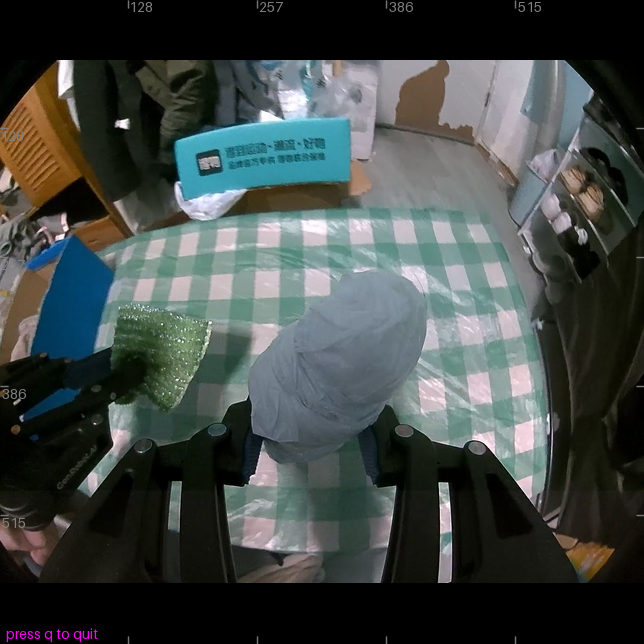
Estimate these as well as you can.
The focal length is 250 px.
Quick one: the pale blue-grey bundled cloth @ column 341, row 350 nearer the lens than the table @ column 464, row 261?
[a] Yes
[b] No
a
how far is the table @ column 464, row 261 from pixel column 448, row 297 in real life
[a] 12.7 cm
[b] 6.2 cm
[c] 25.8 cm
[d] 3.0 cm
b
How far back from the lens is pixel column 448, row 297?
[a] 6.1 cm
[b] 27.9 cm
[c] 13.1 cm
b
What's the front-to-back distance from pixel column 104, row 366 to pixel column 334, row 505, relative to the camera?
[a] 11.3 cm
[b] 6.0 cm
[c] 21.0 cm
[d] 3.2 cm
b
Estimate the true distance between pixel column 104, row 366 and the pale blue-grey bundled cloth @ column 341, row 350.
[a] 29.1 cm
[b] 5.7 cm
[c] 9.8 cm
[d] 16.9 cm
d
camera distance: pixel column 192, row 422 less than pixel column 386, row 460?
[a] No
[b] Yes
a
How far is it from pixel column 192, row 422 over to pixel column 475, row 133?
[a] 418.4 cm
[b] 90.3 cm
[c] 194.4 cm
c
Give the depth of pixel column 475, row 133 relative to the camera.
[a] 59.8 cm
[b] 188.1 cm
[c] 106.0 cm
c
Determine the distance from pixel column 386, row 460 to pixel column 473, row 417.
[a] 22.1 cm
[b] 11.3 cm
a
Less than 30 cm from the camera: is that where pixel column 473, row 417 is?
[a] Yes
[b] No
a
